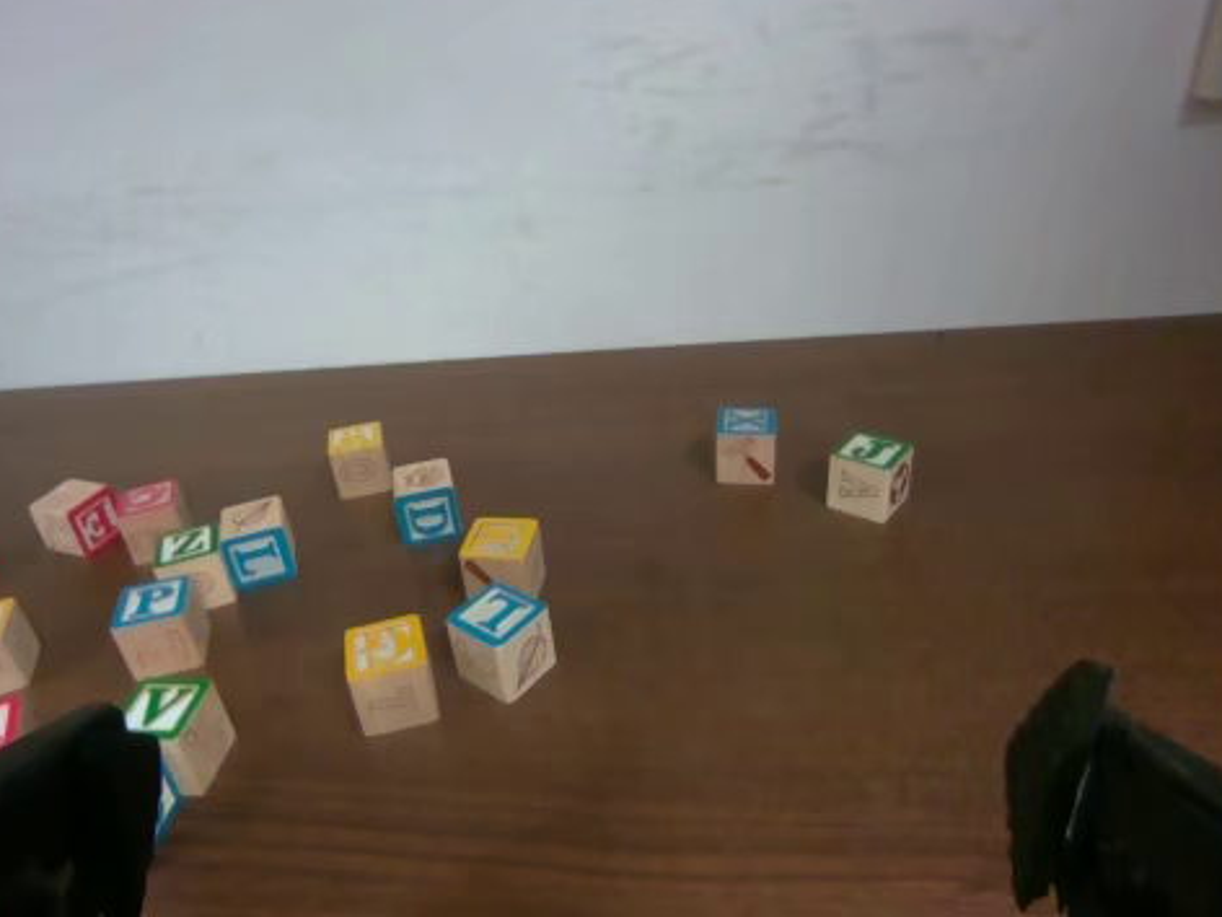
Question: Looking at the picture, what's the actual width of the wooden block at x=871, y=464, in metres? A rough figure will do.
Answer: 0.04 metres

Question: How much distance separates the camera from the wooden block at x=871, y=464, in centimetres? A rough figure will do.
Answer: 40 centimetres

